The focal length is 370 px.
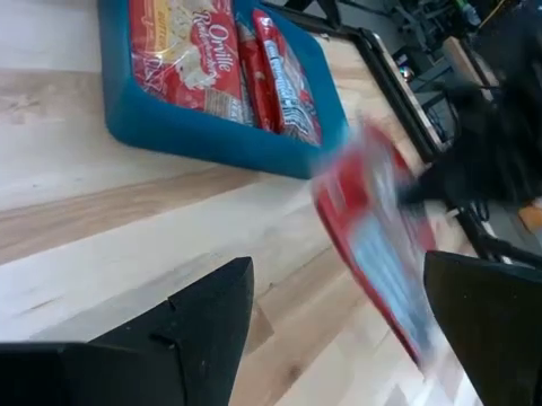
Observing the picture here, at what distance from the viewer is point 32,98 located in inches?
11.68

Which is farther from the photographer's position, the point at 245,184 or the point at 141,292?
the point at 245,184

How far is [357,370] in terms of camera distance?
420 mm

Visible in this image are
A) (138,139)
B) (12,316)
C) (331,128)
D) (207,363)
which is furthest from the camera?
(331,128)

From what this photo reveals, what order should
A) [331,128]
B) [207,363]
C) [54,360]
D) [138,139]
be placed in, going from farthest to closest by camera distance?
[331,128] > [138,139] > [207,363] > [54,360]

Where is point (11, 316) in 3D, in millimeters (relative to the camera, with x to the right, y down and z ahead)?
(-155, 68, 232)

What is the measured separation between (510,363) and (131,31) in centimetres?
33.3

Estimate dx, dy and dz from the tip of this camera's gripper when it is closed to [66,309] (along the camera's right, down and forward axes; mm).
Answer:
(-155, 51, 145)

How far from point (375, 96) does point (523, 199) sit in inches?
23.47

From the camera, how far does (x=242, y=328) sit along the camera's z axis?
96 mm

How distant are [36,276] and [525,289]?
27.4cm

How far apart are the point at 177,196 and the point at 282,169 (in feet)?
0.42

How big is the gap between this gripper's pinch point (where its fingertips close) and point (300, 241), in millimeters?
350

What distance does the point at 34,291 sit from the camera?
0.804 ft

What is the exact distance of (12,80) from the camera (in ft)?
0.96

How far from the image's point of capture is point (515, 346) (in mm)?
62

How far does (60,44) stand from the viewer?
0.33m

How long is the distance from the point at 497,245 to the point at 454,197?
23.79 inches

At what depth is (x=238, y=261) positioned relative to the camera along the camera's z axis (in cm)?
10.8

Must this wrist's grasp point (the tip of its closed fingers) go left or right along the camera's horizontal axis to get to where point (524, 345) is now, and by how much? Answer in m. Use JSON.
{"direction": "right", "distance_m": 0.024}

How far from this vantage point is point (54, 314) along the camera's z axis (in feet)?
0.81

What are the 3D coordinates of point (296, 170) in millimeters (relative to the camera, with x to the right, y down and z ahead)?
(31, -38, 433)

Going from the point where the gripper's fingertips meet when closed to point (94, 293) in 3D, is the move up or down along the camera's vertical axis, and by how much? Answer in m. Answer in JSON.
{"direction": "down", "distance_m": 0.045}

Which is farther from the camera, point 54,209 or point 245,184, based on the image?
point 245,184

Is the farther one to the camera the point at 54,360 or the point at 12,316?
the point at 12,316

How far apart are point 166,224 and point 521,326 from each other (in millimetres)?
306

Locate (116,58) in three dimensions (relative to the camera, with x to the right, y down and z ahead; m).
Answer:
(-0.122, -0.115, 0.302)
